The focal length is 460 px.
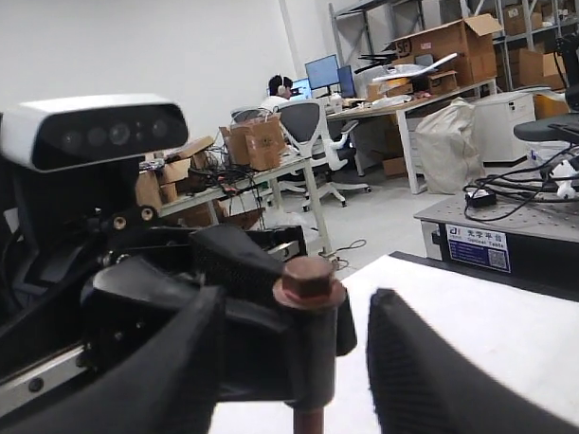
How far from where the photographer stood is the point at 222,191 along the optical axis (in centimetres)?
258.3

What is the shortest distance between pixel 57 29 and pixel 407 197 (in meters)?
3.22

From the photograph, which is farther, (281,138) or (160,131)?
(281,138)

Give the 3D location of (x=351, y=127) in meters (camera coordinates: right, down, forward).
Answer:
(0.596, -0.867, 4.412)

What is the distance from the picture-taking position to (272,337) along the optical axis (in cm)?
12.0

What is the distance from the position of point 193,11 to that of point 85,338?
4789 mm

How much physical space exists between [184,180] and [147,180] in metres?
0.28

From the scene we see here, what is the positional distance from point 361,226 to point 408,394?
341.5 cm

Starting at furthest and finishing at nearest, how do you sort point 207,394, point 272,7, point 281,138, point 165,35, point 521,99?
point 272,7, point 165,35, point 521,99, point 281,138, point 207,394

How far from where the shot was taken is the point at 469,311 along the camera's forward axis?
64.0cm

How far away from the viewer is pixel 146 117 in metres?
0.17

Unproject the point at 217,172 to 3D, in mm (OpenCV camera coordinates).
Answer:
(-425, -261, 2713)

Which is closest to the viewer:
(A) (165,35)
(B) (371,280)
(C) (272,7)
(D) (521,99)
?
(B) (371,280)

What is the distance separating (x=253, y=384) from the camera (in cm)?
12.4

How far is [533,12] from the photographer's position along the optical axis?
5.31 metres

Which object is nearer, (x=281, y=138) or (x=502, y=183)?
(x=502, y=183)

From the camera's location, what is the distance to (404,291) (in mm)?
743

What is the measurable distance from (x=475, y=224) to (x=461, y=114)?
3.10 m

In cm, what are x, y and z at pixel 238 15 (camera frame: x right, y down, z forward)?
(-52.5, -206.7, 466.8)

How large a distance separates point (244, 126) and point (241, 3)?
8.329 ft

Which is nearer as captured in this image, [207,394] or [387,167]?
[207,394]

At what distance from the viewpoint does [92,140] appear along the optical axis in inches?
6.39

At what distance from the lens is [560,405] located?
44.6 cm
